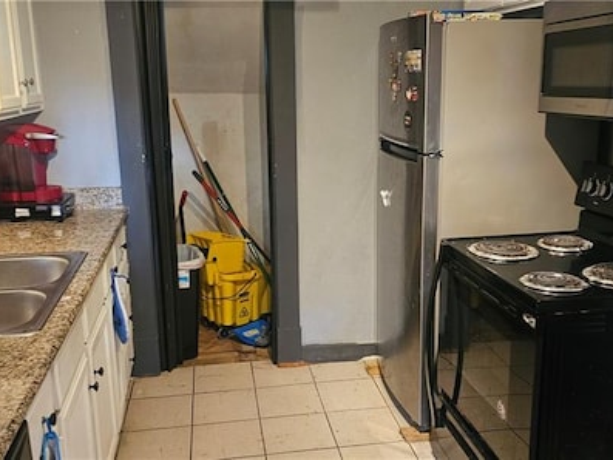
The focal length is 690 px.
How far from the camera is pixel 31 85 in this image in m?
2.73

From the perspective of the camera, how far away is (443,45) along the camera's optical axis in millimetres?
2299

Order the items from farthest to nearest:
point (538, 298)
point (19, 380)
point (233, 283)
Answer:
point (233, 283) > point (538, 298) > point (19, 380)

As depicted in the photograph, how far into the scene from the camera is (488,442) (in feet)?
6.65

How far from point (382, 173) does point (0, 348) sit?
1789mm

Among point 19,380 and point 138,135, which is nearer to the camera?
point 19,380

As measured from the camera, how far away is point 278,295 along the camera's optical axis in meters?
3.30

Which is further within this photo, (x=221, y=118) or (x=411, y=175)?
(x=221, y=118)

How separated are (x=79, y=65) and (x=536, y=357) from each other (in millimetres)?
2221

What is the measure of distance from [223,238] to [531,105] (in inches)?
76.7

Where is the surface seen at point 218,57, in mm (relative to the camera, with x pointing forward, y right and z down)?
(3953, -505, -990)

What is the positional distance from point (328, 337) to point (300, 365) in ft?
0.63

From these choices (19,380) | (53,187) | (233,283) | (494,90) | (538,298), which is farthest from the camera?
(233,283)

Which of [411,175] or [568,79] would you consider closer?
[568,79]

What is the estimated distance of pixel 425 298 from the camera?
2.53 meters

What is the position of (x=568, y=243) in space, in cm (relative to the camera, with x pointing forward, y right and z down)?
(216, 83, 4)

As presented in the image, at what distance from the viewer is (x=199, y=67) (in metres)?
3.98

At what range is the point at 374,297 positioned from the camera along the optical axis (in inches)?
132

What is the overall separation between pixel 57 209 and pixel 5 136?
0.43 m

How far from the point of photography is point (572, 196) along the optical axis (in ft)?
8.07

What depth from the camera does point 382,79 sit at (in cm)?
286

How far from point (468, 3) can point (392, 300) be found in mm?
1309

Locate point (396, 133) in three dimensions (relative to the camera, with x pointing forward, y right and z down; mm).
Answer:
(2666, 350, -376)
